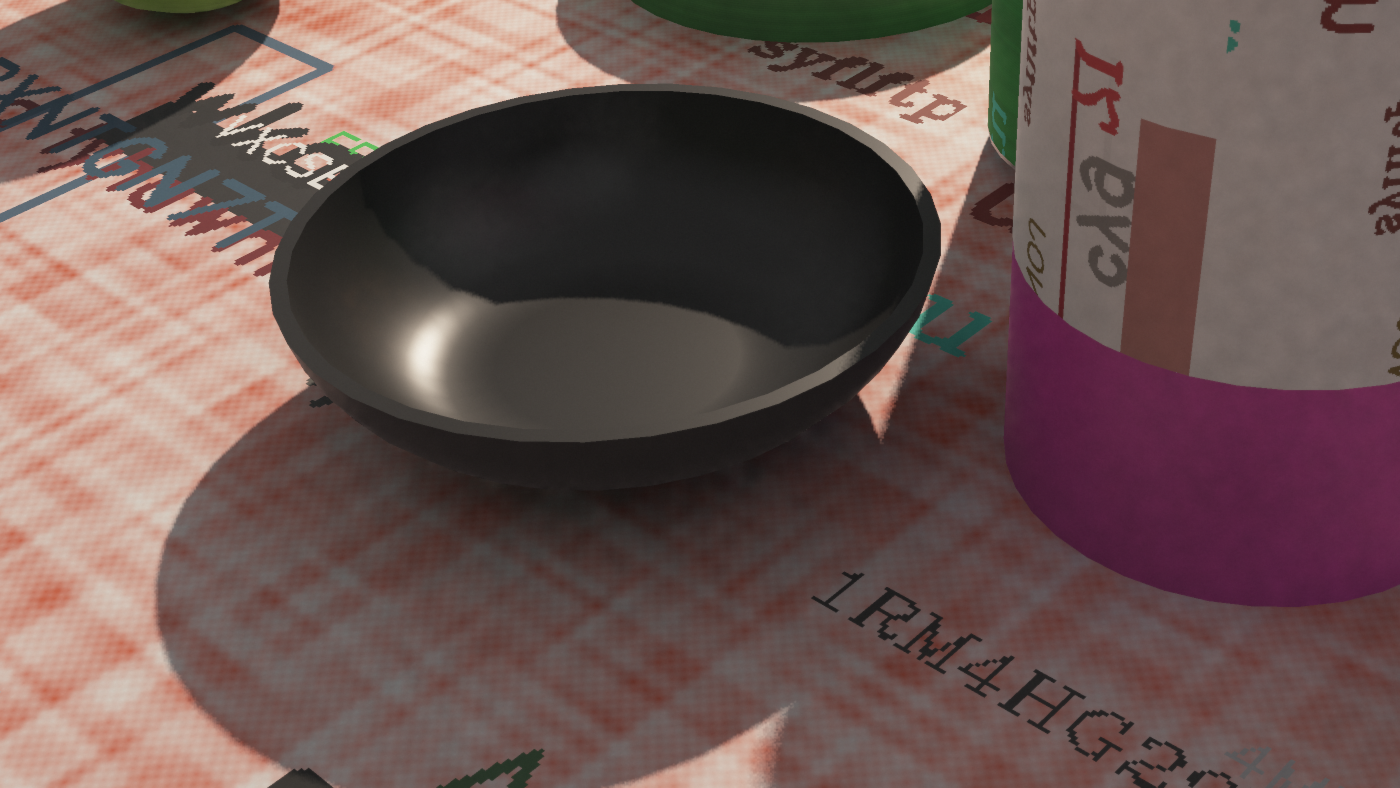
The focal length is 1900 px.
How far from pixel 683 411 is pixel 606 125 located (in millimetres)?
72

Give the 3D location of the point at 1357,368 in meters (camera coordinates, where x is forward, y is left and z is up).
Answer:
(0.257, -0.089, 0.003)

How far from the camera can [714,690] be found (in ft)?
0.903

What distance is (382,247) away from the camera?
348 mm

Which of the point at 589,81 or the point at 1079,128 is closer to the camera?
the point at 1079,128

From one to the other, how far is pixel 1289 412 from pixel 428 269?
16.2 cm

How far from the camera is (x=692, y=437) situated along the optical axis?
0.918ft

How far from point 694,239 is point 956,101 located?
0.281 feet

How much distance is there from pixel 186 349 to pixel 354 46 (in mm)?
127

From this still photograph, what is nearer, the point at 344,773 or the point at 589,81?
the point at 344,773

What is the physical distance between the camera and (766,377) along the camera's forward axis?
33.0 cm

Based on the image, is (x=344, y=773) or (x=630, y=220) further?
(x=630, y=220)

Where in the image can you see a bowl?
(607,282)

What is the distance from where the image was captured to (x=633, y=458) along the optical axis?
0.281 m

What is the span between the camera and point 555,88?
43.2 centimetres

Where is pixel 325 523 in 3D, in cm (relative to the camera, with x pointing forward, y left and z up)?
(31.1, 6.1, -2.1)

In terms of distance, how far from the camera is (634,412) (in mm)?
324

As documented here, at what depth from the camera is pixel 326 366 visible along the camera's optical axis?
29.6cm
